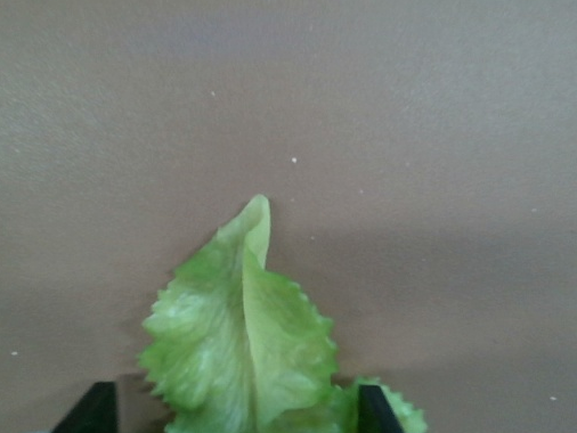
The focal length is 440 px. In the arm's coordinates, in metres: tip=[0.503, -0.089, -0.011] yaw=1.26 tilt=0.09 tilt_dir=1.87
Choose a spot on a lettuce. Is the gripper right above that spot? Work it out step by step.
Lettuce: pixel (240, 356)
Going straight down, the gripper lands at: (240, 398)
Gap right in the picture ≈ 0.000 m
Gap up in the picture ≈ 0.024 m
Picture right, in the arm's axes = (cos(yaw), sin(yaw)) = (cos(1.26), sin(1.26)) = (0.306, 0.952)
Picture up, in the arm's axes = (-sin(yaw), cos(yaw)) = (-0.952, 0.306)
Move = gap right * picture right + gap up * picture up = 0.000 * (0.306, 0.952) + 0.024 * (-0.952, 0.306) = (-0.023, 0.007) m
New position = tip + move = (0.503, -0.089) + (-0.023, 0.007) = (0.480, -0.082) m
Length of the move = sqrt((-0.023)^2 + 0.007^2) = 0.024 m
Lined up (within 0.02 m)? 0.024 >= 0.02, so no
